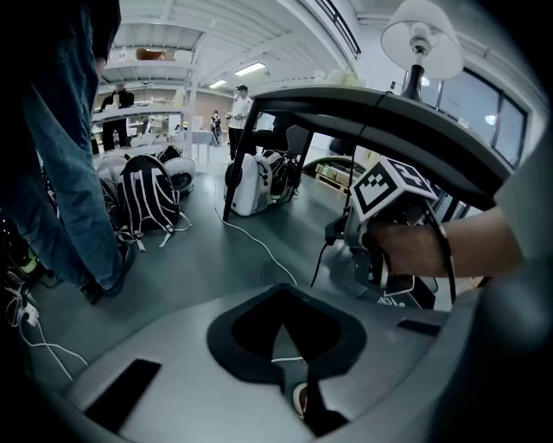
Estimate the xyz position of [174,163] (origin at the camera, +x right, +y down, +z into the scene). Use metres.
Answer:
(-0.687, -0.375, 0.681)

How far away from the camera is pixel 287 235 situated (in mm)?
875

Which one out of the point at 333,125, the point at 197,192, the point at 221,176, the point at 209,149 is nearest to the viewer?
the point at 333,125

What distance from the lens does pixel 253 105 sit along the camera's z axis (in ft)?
1.564

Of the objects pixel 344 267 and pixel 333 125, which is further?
pixel 344 267

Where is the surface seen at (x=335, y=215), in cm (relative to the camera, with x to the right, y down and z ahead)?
(59.9, -6.6, 132.0)

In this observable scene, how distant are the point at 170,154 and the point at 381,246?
56.53 inches

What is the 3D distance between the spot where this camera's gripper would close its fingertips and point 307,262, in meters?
0.655

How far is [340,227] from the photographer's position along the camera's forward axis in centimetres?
21.4

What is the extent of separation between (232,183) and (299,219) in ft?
2.006

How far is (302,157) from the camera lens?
1017mm

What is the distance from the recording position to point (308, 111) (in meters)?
0.355

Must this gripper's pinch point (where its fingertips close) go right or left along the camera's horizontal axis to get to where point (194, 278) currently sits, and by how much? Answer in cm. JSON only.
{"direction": "left", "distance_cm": 38.1}

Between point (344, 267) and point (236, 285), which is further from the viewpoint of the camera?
point (344, 267)

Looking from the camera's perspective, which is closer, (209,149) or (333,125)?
(333,125)

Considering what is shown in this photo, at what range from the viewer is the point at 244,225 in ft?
2.834

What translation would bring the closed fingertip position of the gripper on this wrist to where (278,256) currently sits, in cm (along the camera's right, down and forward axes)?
(-1.0, 14.4, 60.5)

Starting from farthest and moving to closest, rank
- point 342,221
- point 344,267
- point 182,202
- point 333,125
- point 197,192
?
point 197,192 > point 182,202 > point 344,267 > point 333,125 > point 342,221

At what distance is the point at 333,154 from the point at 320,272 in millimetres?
2958

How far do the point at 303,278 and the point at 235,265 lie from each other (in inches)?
13.72

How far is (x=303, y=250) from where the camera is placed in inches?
31.35

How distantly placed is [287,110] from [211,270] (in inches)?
29.46

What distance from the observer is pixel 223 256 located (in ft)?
2.064

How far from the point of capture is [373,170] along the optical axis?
5.39 inches

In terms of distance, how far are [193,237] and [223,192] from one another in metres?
0.628

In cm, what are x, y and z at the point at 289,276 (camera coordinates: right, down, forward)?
(5.4, 27.6, 62.2)

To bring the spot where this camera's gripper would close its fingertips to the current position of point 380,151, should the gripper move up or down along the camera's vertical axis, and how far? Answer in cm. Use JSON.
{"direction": "up", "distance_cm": 44.3}
